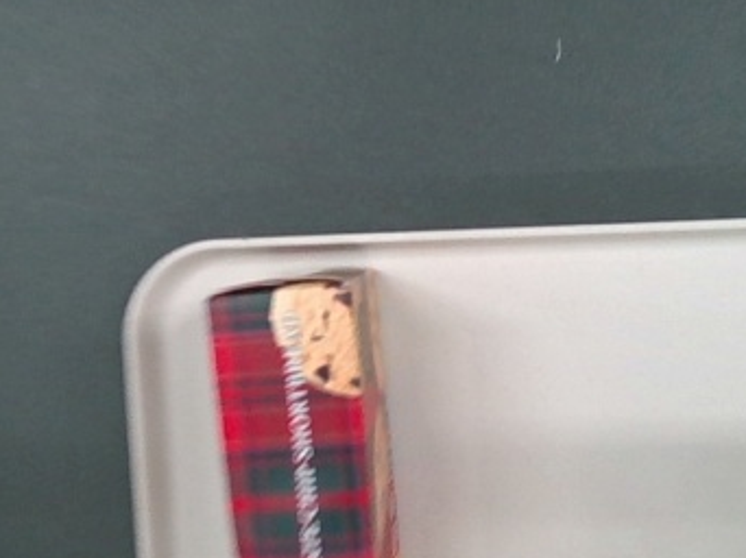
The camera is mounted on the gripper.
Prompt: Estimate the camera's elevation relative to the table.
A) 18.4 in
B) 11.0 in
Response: B)

